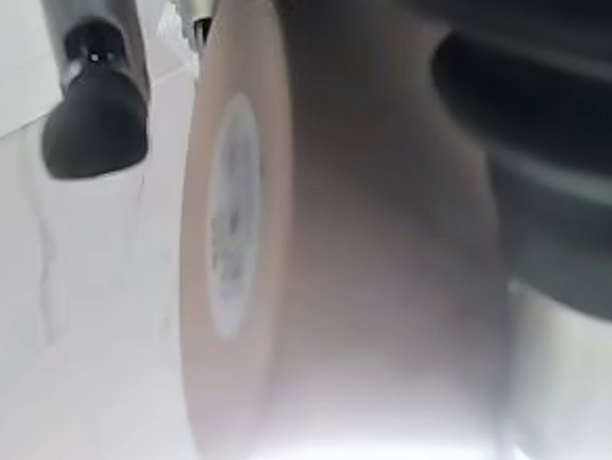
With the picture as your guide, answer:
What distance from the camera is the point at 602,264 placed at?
6.1 cm

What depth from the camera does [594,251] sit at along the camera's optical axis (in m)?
0.06

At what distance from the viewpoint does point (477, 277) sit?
0.264ft

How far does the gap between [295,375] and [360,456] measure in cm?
1.5

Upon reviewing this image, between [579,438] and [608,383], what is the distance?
0.01 meters

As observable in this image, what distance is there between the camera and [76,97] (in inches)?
4.65

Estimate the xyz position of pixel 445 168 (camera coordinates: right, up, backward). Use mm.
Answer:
(18, 8, -82)

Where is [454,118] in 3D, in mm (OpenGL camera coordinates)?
(15, 12, -67)

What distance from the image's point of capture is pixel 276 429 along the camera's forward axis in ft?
0.28

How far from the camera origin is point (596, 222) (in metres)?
0.06

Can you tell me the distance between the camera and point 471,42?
2.43 inches

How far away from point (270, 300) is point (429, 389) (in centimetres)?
2.3

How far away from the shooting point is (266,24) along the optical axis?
9.3cm

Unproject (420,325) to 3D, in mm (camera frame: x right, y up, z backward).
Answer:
(14, -12, -80)

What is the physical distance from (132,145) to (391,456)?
7.2cm

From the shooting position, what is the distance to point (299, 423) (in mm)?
85
